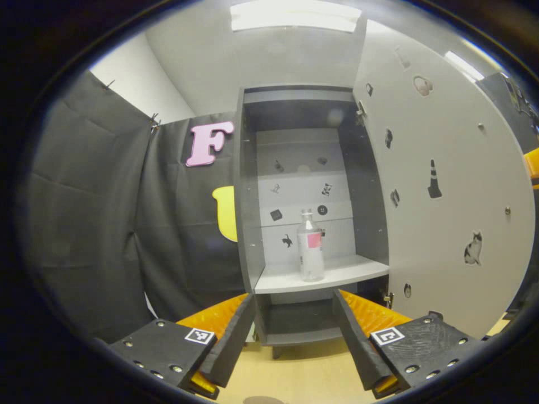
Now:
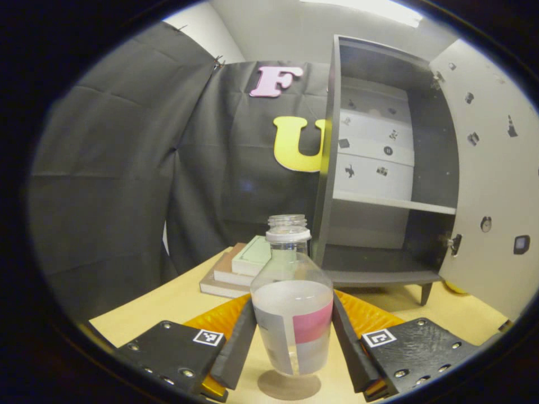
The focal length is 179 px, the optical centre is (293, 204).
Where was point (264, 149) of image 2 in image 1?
[210, 226]
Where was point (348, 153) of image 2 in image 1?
[282, 223]
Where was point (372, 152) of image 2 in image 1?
[306, 216]
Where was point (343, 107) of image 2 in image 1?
[268, 173]
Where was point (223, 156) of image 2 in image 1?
[176, 234]
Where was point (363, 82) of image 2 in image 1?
[287, 135]
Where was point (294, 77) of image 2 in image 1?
[226, 136]
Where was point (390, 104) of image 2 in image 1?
[319, 152]
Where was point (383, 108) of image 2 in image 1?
[312, 160]
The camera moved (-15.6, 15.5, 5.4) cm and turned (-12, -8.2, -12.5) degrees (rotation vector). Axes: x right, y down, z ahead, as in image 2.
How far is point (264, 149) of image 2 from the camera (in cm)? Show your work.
In image 1: (210, 226)
Lens distortion: too large to triangulate
Estimated depth ≈ 82.6 cm
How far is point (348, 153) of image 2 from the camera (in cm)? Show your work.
In image 1: (282, 223)
Lens distortion: too large to triangulate
Estimated depth ≈ 63.2 cm
